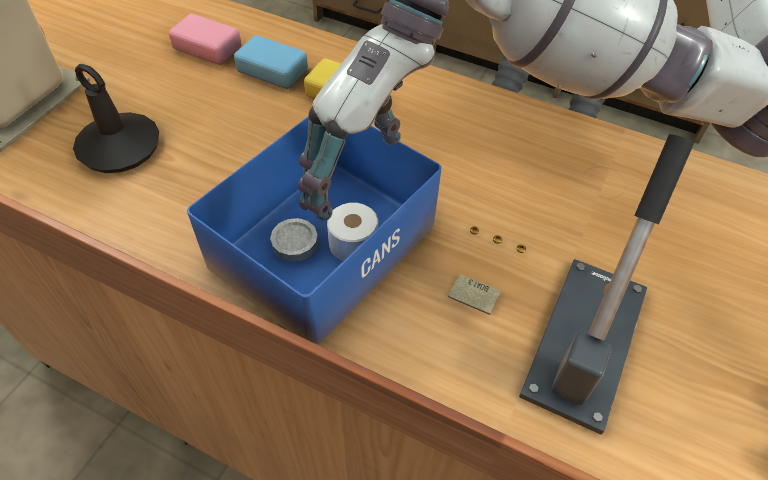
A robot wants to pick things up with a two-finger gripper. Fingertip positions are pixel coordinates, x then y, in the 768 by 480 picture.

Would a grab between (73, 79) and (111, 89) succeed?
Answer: Yes

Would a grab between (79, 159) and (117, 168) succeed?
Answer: No

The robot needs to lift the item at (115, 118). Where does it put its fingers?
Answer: [[79, 90], [112, 80]]

